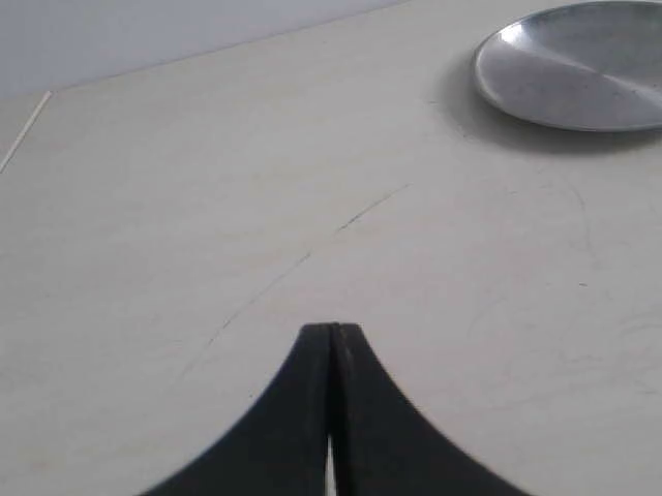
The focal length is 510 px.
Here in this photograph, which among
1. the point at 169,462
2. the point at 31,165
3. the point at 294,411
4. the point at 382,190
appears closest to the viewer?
the point at 294,411

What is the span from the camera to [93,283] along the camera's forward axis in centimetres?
38.4

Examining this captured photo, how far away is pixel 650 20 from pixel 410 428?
1.679ft

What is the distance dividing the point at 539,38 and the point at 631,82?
100mm

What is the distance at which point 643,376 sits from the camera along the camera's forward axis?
24.5 cm

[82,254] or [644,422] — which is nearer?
[644,422]

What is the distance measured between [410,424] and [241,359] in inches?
9.55

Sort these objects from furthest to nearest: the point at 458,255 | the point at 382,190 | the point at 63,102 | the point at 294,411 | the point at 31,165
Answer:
1. the point at 63,102
2. the point at 31,165
3. the point at 382,190
4. the point at 458,255
5. the point at 294,411

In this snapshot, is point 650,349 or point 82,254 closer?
point 650,349

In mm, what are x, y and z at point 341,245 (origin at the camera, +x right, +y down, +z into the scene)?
(9, 14, 353)

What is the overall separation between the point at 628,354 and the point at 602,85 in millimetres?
247

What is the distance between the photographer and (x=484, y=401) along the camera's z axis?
0.833 ft

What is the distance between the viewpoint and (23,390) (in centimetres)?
32.6

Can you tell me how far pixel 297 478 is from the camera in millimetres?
61

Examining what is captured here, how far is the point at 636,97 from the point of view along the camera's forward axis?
392mm

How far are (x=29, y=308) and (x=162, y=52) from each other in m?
0.39

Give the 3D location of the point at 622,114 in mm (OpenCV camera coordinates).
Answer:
(218, -82, 383)

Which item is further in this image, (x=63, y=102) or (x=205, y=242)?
(x=63, y=102)

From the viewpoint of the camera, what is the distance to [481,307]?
292mm

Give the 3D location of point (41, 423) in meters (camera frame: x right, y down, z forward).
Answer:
(-0.171, 0.118, 0.305)

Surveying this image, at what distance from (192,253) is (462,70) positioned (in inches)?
11.69

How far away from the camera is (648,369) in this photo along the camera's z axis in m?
0.25

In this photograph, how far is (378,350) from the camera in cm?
28.7
